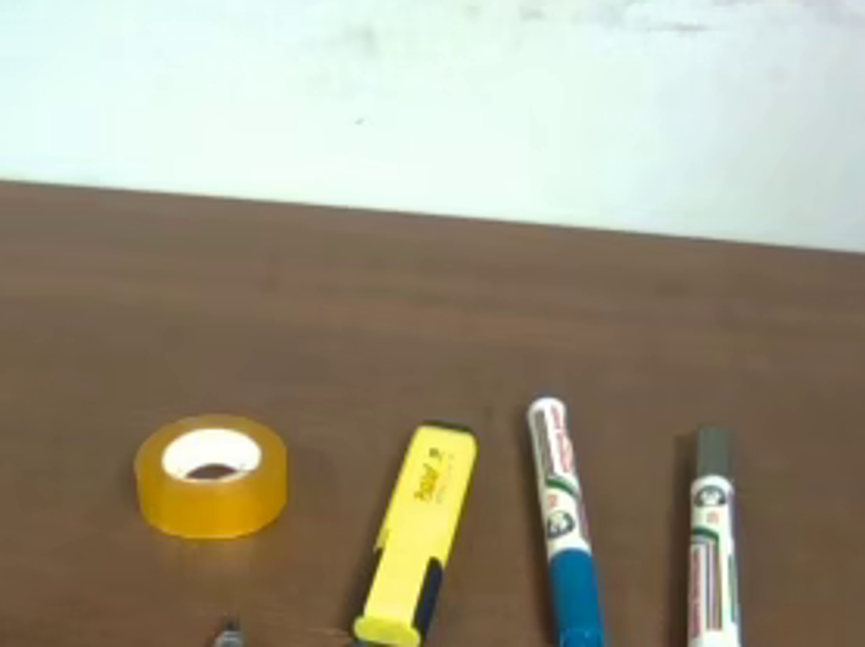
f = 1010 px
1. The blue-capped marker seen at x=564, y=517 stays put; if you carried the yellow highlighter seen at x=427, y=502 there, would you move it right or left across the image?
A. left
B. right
B
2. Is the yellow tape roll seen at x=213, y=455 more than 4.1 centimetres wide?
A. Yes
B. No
A
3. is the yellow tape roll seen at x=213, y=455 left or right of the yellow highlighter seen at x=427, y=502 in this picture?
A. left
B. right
A
